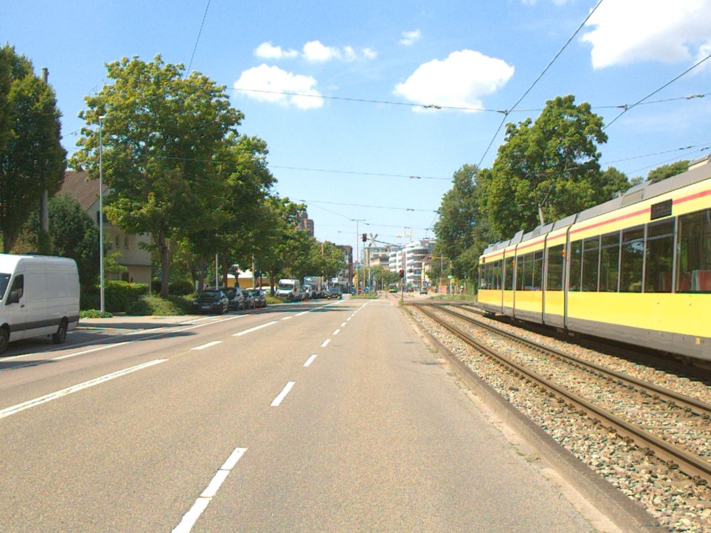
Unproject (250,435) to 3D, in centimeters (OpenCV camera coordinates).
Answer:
(-109, 167, 922)

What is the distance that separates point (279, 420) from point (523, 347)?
14.4 metres

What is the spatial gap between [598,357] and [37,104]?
1079 inches

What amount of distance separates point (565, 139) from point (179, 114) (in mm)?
33494

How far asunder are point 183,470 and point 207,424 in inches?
100

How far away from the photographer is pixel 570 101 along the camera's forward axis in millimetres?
75635

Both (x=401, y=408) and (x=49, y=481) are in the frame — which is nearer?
(x=49, y=481)

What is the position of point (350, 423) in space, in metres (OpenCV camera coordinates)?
(-0.06, 1.70, 10.14)

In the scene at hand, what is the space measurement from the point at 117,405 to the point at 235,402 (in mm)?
1538

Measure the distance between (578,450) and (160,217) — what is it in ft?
158

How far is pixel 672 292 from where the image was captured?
15568mm

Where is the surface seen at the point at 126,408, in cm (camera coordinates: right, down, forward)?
(-287, 170, 1117)

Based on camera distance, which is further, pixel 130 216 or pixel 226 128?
pixel 226 128

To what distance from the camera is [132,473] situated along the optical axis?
7.34 metres

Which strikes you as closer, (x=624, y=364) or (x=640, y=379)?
(x=640, y=379)

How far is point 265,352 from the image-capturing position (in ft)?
69.4

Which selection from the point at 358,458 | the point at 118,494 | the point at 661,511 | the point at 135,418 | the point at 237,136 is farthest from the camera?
the point at 237,136

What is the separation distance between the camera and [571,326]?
24032 millimetres

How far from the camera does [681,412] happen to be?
1149 cm

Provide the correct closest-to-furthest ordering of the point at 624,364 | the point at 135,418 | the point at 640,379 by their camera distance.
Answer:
the point at 135,418 → the point at 640,379 → the point at 624,364

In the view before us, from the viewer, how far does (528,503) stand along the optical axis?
651 centimetres

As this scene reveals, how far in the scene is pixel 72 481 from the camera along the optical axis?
6.97 meters

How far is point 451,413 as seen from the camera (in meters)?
11.2
